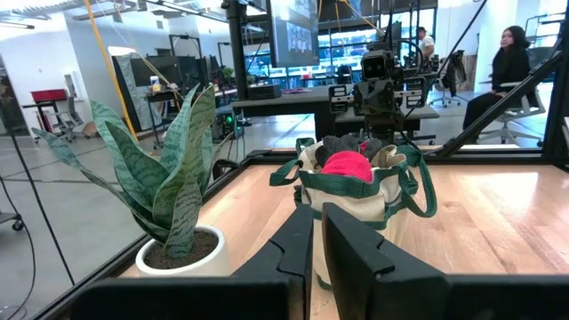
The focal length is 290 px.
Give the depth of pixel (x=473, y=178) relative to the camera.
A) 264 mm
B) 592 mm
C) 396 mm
B) 592 mm
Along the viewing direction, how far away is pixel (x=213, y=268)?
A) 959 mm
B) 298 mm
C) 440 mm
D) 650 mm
B) 298 mm
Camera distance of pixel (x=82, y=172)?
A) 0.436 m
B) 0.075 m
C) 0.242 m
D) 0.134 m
C) 0.242 m
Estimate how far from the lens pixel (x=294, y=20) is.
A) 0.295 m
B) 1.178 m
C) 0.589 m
B) 1.178 m
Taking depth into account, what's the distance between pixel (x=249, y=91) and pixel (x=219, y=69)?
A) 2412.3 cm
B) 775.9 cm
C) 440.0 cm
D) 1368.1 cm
C) 440.0 cm
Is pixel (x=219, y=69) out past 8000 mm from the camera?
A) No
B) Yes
A) No
